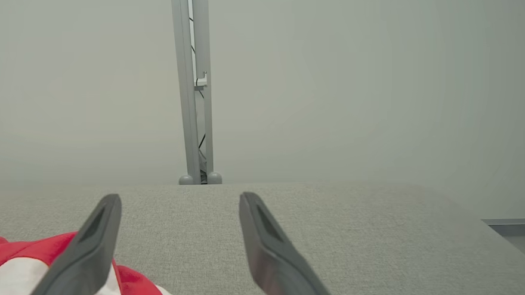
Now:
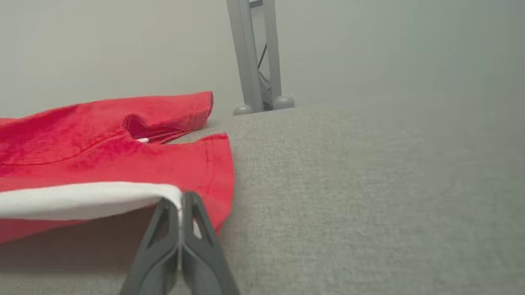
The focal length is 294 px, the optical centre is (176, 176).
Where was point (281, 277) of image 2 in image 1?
[201, 258]
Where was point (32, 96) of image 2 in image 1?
[17, 145]
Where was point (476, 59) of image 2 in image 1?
[331, 163]
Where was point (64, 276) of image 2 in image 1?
hidden
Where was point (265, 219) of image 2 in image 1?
[196, 237]
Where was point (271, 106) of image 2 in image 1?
[206, 175]
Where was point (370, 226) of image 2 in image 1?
[238, 241]
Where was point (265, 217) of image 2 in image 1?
[196, 236]
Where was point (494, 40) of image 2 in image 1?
[340, 153]
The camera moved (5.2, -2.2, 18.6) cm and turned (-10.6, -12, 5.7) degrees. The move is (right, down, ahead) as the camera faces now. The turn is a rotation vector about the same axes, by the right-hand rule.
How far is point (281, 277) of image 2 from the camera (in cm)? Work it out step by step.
In image 1: (201, 258)
Lens distortion: small
With the camera's turn undone = (201, 258) rotated by (10.6, 12, -5.7) degrees = (269, 198)
Shift in y = 198 − 277 = -79 px
Pixels from centre = 198 − 176 = 22 px
Depth = (focal length × move down − pixels from centre × move ahead) ÷ shift = (294 × (-2.2) − 22 × 18.6) ÷ (-79) = (-646.8 − 409.2) ÷ (-79) = -1056 ÷ (-79) = 13.4 cm
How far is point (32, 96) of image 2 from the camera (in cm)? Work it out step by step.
In image 1: (17, 145)
Lens distortion: small
With the camera's turn undone = (17, 145) rotated by (10.6, 12, -5.7) degrees = (81, 106)
Shift in x = 81 − 32 = 49 px
Pixels from centre = 81 − 176 = -95 px
Depth = (focal length × move right − pixels from centre × move ahead) ÷ shift = (294 × 5.2 − (-95) × 18.6) ÷ 49 = (1528.8 − (-1767)) ÷ 49 = 3295.8 ÷ 49 = 67.3 cm
